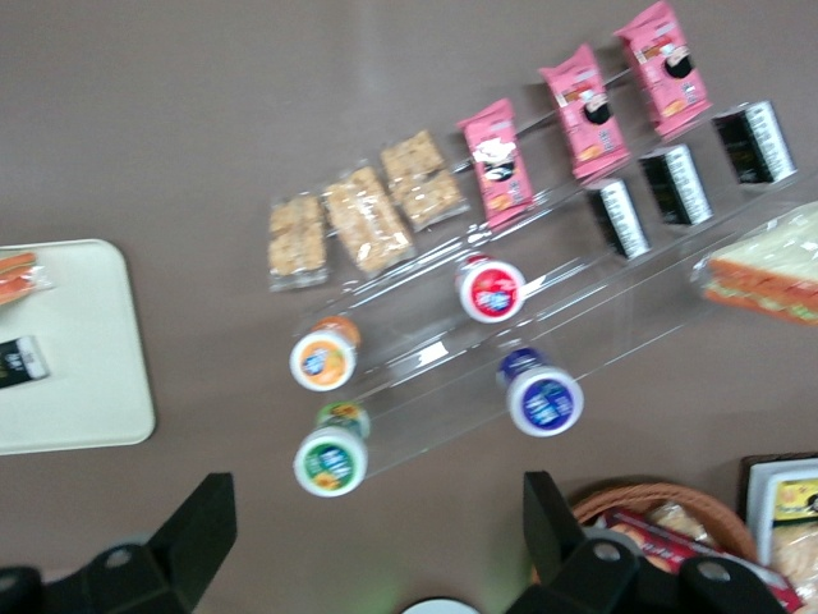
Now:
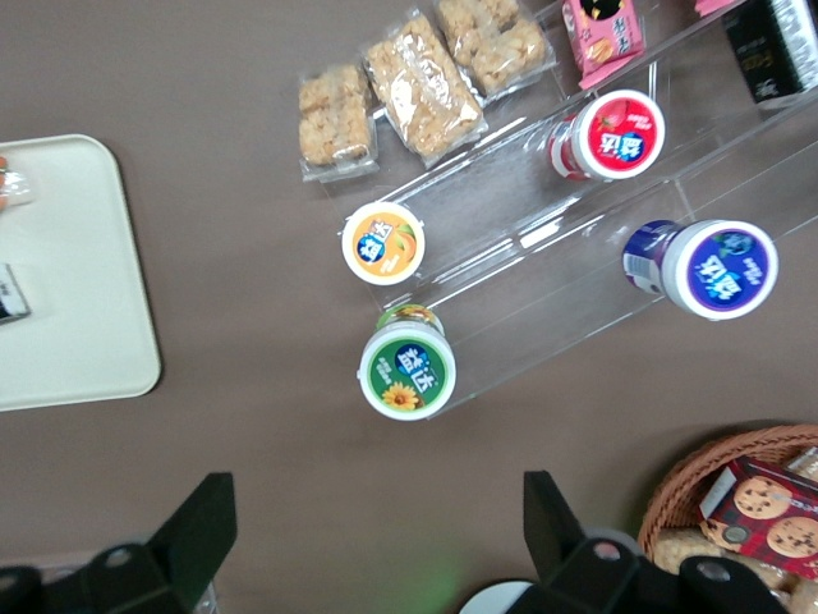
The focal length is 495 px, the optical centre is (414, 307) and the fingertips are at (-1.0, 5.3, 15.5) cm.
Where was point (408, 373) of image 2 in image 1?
[330, 466]
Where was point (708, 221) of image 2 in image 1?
[539, 368]
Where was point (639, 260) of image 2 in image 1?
[506, 378]
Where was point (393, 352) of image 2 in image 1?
[318, 452]
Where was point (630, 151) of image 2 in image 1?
[500, 304]
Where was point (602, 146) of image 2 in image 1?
[480, 300]
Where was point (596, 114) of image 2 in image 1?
[475, 278]
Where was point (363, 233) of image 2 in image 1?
[308, 354]
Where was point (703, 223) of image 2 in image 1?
[535, 369]
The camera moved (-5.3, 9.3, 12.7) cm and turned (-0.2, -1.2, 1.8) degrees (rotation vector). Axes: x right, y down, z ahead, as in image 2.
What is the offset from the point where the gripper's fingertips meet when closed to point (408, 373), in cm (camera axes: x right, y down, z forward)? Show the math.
Same point in image 1: (330, 466)
Lens distortion: small
Without the rotation = (330, 466) rotated by (0.2, 1.2, -1.8) degrees = (346, 466)
Disparity in y = 466 − 373 = 93 px
Pixels from centre = 466 − 307 = 159 px
Depth = (focal length × move down − pixels from centre × move ahead) ÷ disparity = (495 × 9.3 − 159 × 12.7) ÷ 93 = (4603.5 − 2019.3) ÷ 93 = 2584.2 ÷ 93 = 27.8 cm
Right of the camera = (x − centre x) × depth ÷ focal length = (408 − 414) × 27.8 ÷ 495 = -0.3 cm
Down from the camera = (y − centre y) × depth ÷ focal length = (373 − 307) × 27.8 ÷ 495 = 3.7 cm
Offset = (right, down, depth) − fingertips = (-0.3, 3.7, 27.8) − (-1.0, 5.3, 15.5) = (0.7, -1.6, 12.3) cm
Would the fingertips close on that exact spot? no
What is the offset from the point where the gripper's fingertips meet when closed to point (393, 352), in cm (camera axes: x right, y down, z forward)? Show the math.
Same point in image 1: (318, 452)
Lens distortion: small
Without the rotation = (318, 452) rotated by (0.2, 1.2, -1.8) degrees = (333, 452)
Disparity in y = 452 − 352 = 100 px
Pixels from centre = 452 − 307 = 145 px
Depth = (focal length × move down − pixels from centre × move ahead) ÷ disparity = (495 × 9.3 − 145 × 12.7) ÷ 100 = (4603.5 − 1841.5) ÷ 100 = 2762 ÷ 100 = 27.6 cm
Right of the camera = (x − centre x) × depth ÷ focal length = (393 − 414) × 27.6 ÷ 495 = -1.2 cm
Down from the camera = (y − centre y) × depth ÷ focal length = (352 − 307) × 27.6 ÷ 495 = 2.5 cm
Offset = (right, down, depth) − fingertips = (-1.2, 2.5, 27.6) − (-1.0, 5.3, 15.5) = (-0.2, -2.8, 12.1) cm
Would the fingertips close on that exact spot? no
